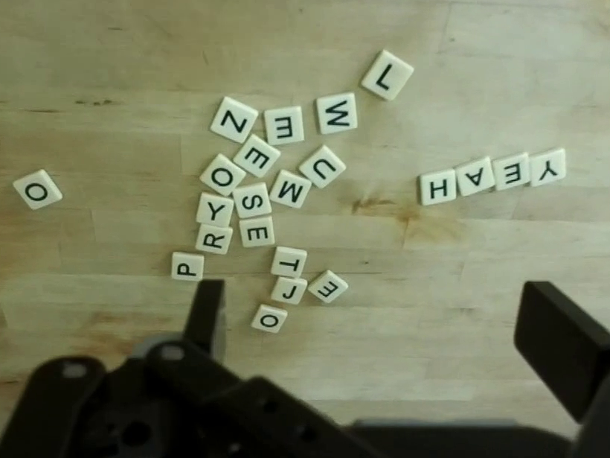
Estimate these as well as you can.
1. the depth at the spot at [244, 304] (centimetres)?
34.7 cm
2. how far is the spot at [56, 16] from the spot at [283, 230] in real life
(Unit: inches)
6.2 in
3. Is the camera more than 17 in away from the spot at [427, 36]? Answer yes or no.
No
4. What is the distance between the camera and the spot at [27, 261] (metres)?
0.311 m
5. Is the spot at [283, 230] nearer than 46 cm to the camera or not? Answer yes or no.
Yes
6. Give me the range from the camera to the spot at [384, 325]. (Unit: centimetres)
36.9 cm
